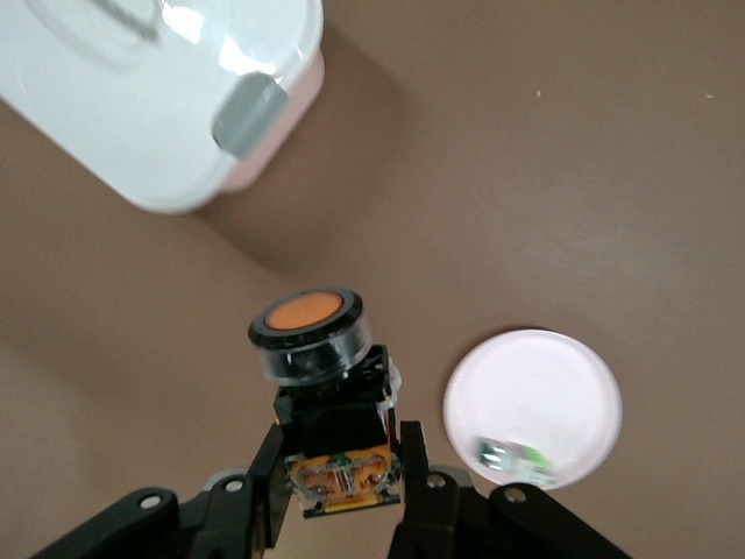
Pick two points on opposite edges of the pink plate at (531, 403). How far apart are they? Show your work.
Physical size ≈ 19.1 cm
Edges: (444, 409), (622, 409)
Size in pixels = 622 - 444 = 178 px
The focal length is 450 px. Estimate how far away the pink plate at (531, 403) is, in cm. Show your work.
Depth = focal length · physical size / size in pixels = 450 · 19.1 / 178 = 48.3 cm
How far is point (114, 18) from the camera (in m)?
0.35
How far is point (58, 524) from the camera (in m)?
0.60
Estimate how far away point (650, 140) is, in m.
0.46
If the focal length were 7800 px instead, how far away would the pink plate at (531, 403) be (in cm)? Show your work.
Depth = focal length · physical size / size in pixels = 7800 · 19.1 / 178 = 837.0 cm
